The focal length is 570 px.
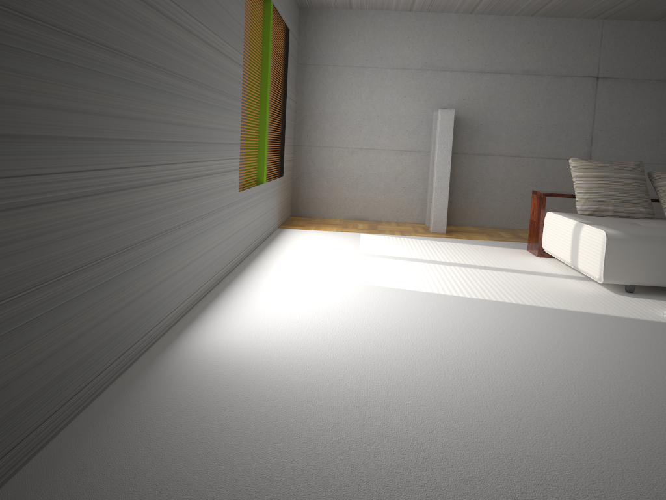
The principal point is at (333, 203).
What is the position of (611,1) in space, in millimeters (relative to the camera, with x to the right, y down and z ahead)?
(3590, -2610, 7422)

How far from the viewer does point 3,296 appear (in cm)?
174

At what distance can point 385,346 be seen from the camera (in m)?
3.25

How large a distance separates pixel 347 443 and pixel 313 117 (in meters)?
6.96

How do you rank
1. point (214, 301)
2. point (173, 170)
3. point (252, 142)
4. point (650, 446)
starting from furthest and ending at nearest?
1. point (252, 142)
2. point (214, 301)
3. point (173, 170)
4. point (650, 446)

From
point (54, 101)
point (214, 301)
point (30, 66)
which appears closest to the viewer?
point (30, 66)

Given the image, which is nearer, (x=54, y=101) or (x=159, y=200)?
(x=54, y=101)

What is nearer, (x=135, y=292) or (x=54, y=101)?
(x=54, y=101)

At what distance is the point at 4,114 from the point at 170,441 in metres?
1.26

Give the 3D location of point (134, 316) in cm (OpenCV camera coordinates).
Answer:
(-96, 55, 279)

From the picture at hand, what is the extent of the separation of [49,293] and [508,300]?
3388 millimetres

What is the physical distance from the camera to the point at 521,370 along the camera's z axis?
9.79ft

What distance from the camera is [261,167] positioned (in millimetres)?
6236

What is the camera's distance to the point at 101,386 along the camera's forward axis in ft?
8.07

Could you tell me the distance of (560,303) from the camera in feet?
14.4

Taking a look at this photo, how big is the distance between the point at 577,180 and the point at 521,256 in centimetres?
101

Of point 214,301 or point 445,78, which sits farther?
point 445,78

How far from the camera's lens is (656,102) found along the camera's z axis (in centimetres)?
846

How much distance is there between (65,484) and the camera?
1.82 metres

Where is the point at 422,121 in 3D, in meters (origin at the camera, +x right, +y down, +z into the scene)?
(1.35, -1.24, 8.67)

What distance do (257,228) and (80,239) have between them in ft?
12.6

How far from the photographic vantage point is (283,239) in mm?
6696

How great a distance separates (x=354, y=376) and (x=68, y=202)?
1.53 m
